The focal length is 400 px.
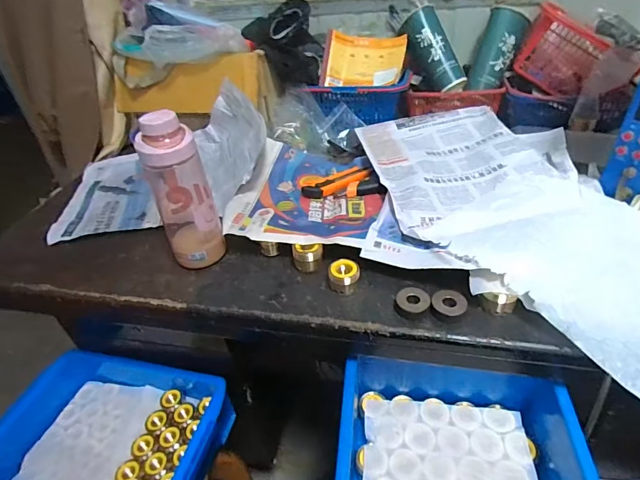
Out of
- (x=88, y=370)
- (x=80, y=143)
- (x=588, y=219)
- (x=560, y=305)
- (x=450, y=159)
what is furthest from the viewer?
(x=80, y=143)

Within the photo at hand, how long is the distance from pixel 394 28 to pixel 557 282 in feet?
2.19

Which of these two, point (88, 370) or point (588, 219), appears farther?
point (88, 370)

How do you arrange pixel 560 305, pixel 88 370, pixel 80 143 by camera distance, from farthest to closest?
pixel 80 143 > pixel 88 370 > pixel 560 305

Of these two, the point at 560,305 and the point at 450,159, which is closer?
the point at 560,305

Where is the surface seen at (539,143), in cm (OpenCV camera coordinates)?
(39.0, -17.1, 71.1)

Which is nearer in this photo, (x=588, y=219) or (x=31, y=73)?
(x=588, y=219)

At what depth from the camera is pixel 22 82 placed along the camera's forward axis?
2.859 feet

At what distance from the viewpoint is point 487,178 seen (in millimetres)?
613

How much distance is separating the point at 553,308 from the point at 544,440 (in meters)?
0.21

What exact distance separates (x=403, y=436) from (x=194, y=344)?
36.6cm

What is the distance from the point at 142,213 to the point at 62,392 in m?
0.38

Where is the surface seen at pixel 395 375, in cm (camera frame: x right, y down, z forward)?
(11.0, 19.9, 58.7)

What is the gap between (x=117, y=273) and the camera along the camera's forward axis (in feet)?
1.97

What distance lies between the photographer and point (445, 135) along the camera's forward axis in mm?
712

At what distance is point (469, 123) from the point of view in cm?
71.8

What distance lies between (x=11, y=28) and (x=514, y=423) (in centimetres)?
116.2

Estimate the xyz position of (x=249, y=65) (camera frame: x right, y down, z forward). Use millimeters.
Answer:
(-134, -331, 756)

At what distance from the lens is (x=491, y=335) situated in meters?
0.45

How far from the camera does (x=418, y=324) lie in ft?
1.55

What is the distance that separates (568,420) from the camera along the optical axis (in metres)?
0.44

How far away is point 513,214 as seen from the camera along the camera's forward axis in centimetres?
51.6

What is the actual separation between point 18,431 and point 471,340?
29.06 inches
